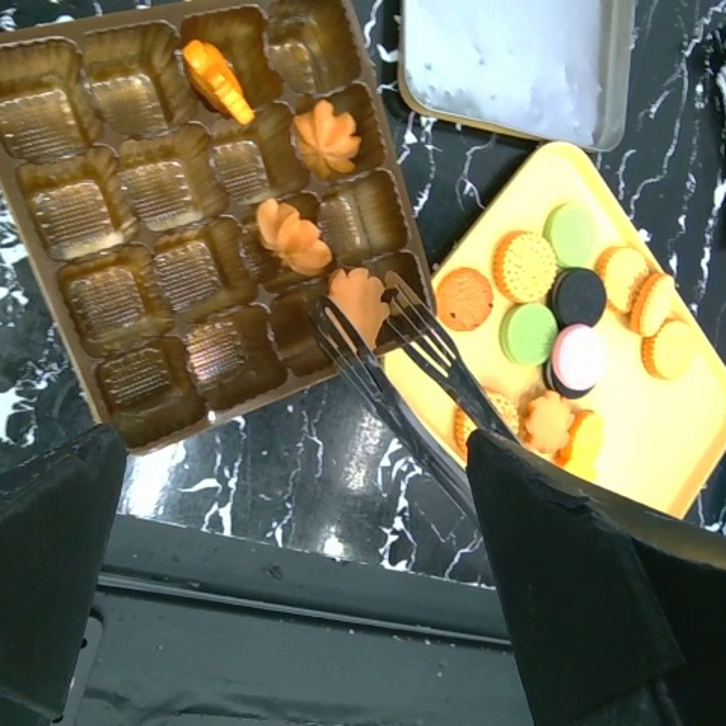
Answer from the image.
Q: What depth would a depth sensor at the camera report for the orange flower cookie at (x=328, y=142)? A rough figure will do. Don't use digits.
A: twenty-nine centimetres
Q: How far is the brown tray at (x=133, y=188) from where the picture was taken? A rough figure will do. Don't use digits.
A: twenty-nine centimetres
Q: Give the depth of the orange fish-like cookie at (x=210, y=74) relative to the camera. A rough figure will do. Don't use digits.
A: twenty-five centimetres
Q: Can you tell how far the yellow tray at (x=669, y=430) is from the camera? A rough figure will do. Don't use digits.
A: forty-seven centimetres
